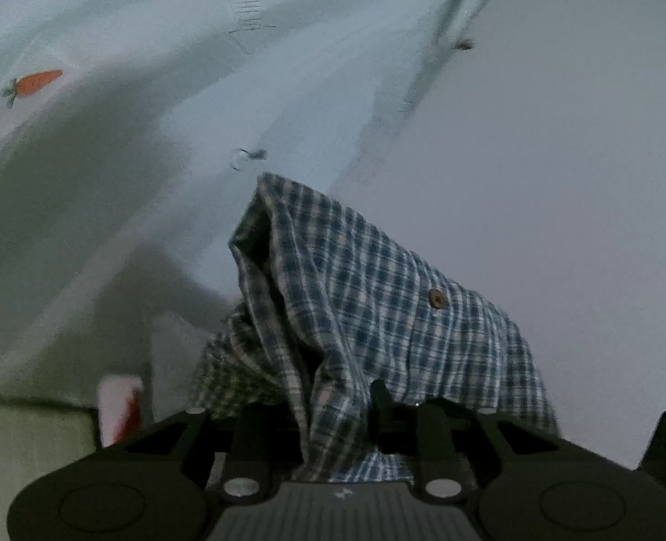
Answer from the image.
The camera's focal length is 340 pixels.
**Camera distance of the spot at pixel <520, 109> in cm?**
46.0

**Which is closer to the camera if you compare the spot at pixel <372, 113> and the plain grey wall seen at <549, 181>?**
plain grey wall seen at <549, 181>

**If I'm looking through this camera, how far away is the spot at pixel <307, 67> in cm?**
40.7

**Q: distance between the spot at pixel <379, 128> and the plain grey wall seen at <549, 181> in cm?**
28.5

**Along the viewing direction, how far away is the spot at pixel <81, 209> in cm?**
30.8

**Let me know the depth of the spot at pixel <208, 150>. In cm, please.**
38.3

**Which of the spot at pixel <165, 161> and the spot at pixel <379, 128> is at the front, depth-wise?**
spot at pixel <165, 161>

